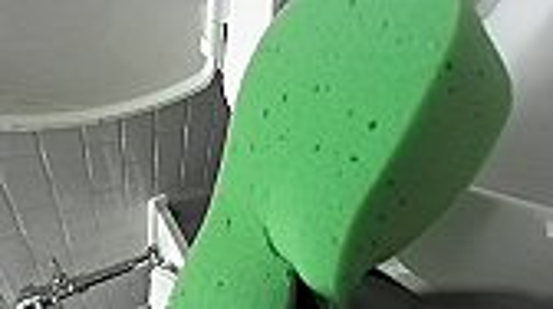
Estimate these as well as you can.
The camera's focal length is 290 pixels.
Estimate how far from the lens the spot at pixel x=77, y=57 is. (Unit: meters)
0.290 meters
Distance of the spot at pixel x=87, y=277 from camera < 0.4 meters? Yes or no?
No
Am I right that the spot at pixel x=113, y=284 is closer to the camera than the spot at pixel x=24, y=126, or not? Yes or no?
No
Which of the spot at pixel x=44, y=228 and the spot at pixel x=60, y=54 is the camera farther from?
The spot at pixel x=44, y=228
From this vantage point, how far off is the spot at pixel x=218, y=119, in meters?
0.817 meters
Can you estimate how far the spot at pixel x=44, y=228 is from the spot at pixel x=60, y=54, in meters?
0.620 meters
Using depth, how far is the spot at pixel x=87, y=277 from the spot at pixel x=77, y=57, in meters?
0.729 meters
